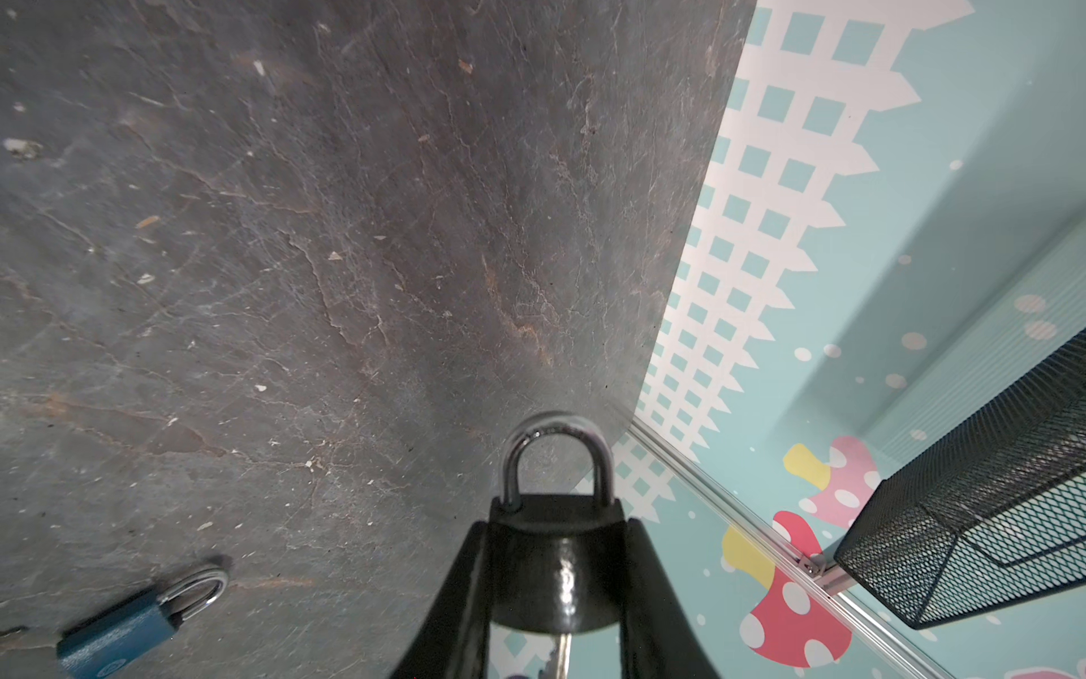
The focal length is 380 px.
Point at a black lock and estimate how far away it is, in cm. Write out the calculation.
Position in the image: (556, 536)
Edge pixels: (489, 523), (625, 523)
Size in pixels = 625 − 489 = 136 px
Real size ≈ 3.1 cm
Distance = focal length × real size ÷ size in pixels = 380 × 3.1 ÷ 136 = 8.7 cm
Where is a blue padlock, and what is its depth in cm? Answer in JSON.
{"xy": [137, 626], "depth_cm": 20.2}
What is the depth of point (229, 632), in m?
0.270
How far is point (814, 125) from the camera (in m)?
0.407
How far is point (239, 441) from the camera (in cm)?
20.4
